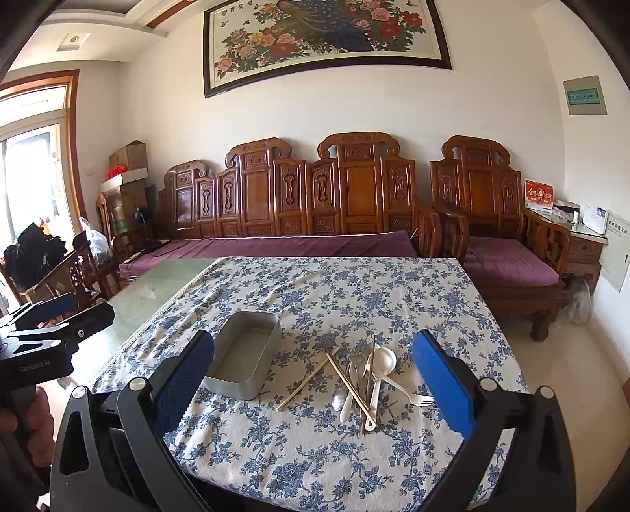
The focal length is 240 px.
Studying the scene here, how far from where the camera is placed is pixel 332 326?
0.566m

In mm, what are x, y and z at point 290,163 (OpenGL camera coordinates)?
(-154, 685, -1514)

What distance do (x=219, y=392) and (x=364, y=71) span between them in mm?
1799

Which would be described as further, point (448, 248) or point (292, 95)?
point (292, 95)

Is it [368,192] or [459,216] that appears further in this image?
[368,192]

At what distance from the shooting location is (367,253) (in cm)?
120.6

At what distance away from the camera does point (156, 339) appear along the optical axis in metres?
0.543

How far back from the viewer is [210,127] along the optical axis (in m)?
1.562

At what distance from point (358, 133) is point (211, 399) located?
1534mm

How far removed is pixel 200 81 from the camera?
1403mm

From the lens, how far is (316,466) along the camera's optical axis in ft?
0.864

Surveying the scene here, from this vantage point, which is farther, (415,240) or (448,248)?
(415,240)

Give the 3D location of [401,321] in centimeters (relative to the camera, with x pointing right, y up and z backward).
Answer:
(21.3, -13.3, -54.9)

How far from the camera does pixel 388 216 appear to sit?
1.435 metres

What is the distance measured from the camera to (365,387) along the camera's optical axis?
390mm

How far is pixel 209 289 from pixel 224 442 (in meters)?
0.569

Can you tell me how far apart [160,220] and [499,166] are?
2.757 m
